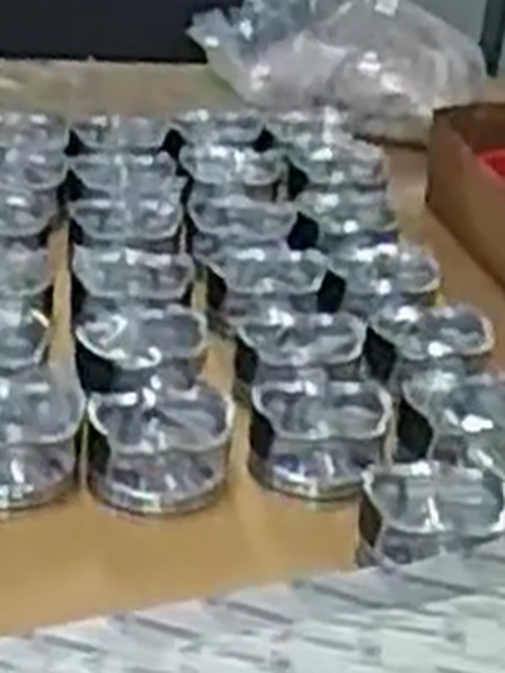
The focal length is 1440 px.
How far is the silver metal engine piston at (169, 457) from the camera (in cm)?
84.3
